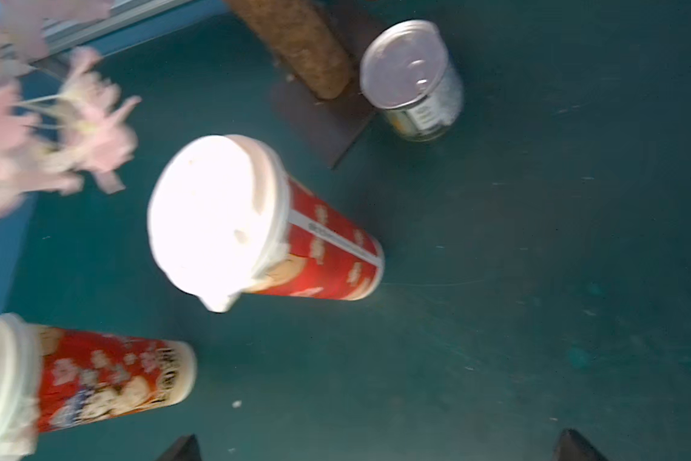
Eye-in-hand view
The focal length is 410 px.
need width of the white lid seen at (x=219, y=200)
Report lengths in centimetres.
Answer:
10 centimetres, roughly.
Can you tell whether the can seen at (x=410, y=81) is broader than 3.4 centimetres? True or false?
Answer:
True.
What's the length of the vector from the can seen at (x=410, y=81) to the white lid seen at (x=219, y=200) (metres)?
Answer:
Somewhere around 0.18 metres.
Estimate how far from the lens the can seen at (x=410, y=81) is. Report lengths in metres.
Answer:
Looks like 0.33 metres.
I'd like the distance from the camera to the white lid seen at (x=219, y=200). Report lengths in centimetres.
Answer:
24 centimetres, roughly.
